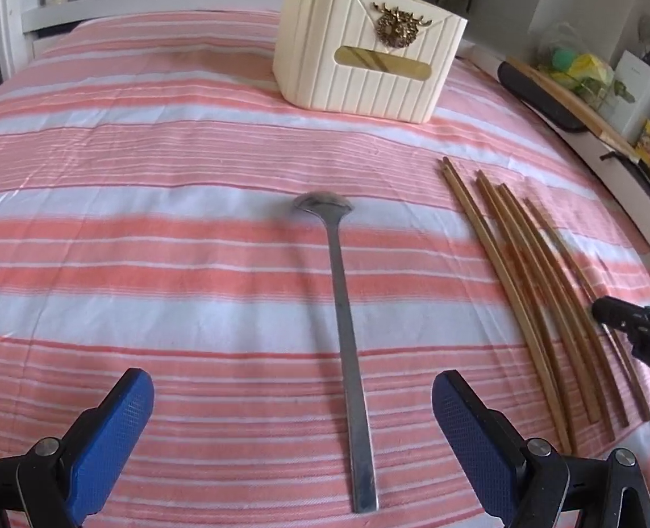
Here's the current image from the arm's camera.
Which is the more distant of the surface at <181, 454> and the surface at <275, 382>?
Answer: The surface at <275, 382>.
Give the depth of the surface at <341, 117> relative to the camera. Use centimetres. Roughly is fine.
Answer: 30 cm.
Does the surface at <195, 188> or the surface at <95, 308> sit farther from the camera?
Answer: The surface at <195, 188>.
What's the camera depth reading for the surface at <176, 319>, in centimetres? Roughly is fine.
Answer: 14 cm.
Would you say the surface at <307, 390> lies more than 8.4 cm from where the camera is?
Answer: Yes.
distance the surface at <176, 319> and the surface at <181, 454>
Use centimetres. Roughly is fine.
Answer: 6 cm.
